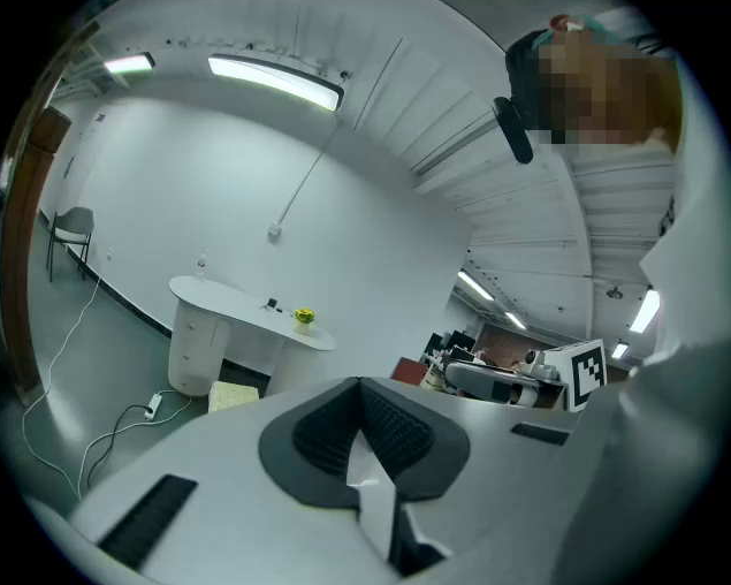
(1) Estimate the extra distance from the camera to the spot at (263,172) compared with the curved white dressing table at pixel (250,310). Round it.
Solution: The spot at (263,172) is 16 centimeters farther back.
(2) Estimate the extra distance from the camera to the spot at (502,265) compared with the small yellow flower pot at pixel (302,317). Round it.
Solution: The spot at (502,265) is 127 centimeters farther back.
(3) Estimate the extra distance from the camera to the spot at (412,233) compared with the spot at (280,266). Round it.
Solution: The spot at (412,233) is 32 centimeters farther back.
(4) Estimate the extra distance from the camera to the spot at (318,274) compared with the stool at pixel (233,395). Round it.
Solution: The spot at (318,274) is 76 centimeters farther back.
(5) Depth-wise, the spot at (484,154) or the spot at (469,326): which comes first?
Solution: The spot at (484,154) is closest.
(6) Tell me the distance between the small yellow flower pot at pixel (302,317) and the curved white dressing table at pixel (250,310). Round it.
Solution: About 34 centimeters, straight-line.
